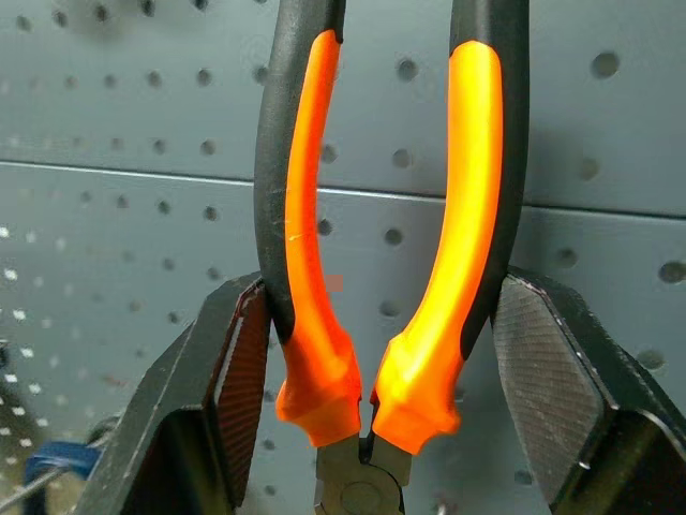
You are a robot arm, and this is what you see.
Prompt: Give me the range from the camera to the pliers seen at (x=467, y=193). Measure in centimeters. Spell it out.
Response: eight centimetres

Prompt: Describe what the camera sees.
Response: A pair of pliers with orange and black handles hangs with its handles up and its metal head down, between two dark gripper fingers. Behind it is a grey metal panel dotted with holes. Something blue is partly visible at the lower left.

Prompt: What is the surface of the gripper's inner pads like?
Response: The pads have a fine ridged texture.

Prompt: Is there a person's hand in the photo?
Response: No, there's no hand in view.

Prompt: Which of the spot at (x=164, y=33) or the spot at (x=449, y=230) is the shorter distance from the camera?
Response: the spot at (x=449, y=230)

Prompt: farther from camera: the spot at (x=491, y=260) than the spot at (x=50, y=152)?
Response: no

Prompt: Could you work out the distance between the spot at (x=342, y=337) and the spot at (x=550, y=311)? Measure in centimeters. Spell it out.
Response: four centimetres

